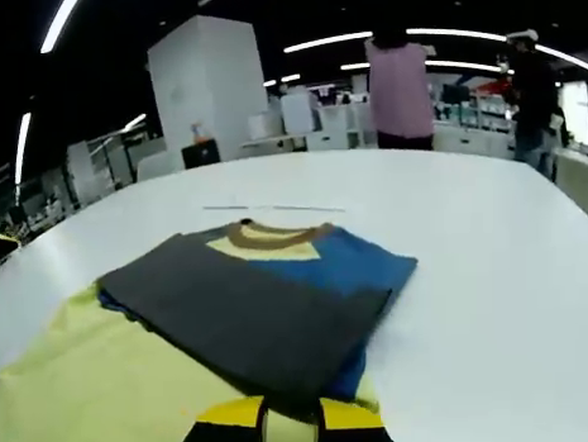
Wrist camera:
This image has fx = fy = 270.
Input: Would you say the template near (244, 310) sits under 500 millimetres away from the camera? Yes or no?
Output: yes
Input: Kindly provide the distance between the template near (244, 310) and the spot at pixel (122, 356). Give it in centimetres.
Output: 11.1 centimetres
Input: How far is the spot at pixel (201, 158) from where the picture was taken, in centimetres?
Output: 276.9 centimetres
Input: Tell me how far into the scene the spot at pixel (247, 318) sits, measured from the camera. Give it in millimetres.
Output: 180 millimetres
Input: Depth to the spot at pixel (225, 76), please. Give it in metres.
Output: 2.806 metres
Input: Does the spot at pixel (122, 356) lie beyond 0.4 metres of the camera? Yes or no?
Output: no
